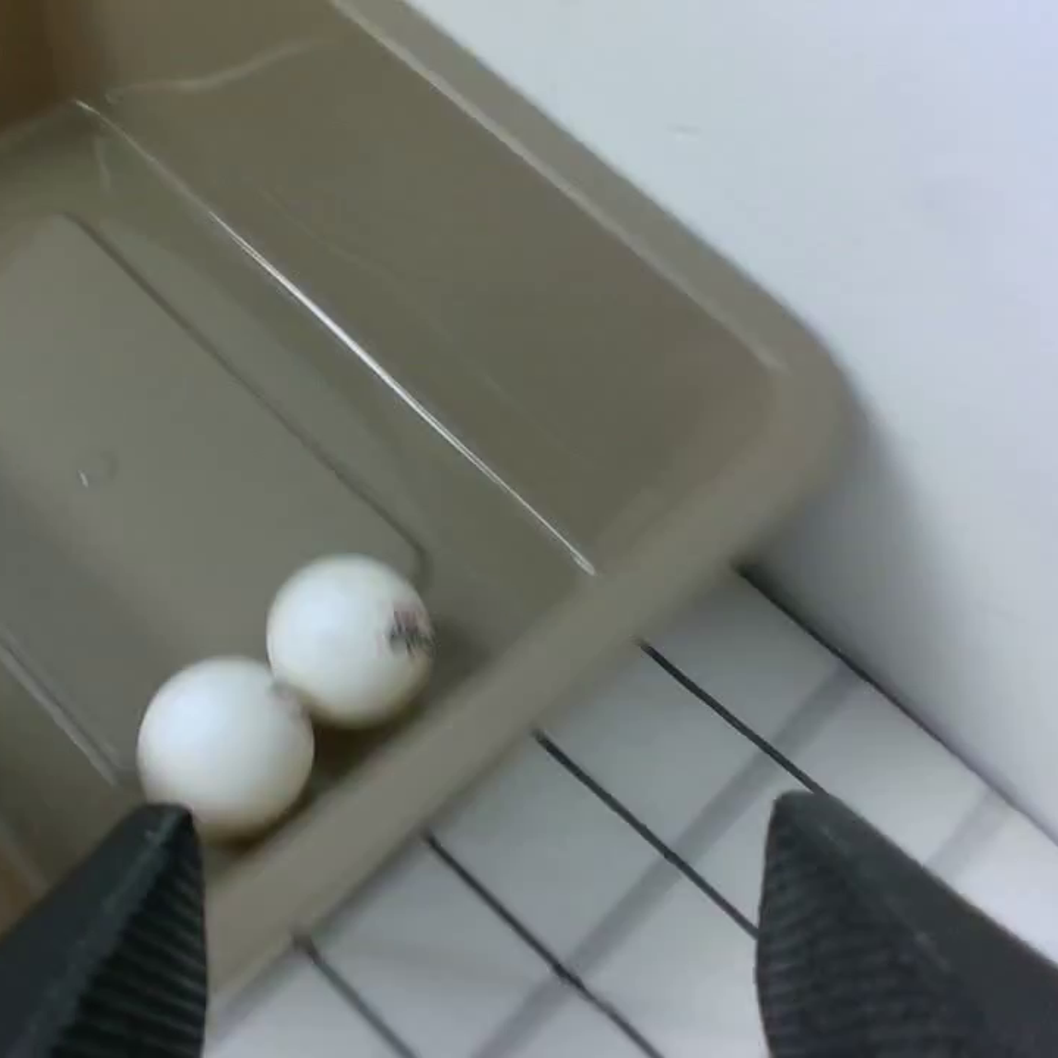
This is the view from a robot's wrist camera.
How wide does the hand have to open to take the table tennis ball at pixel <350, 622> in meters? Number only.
0.037
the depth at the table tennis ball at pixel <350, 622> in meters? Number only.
0.311
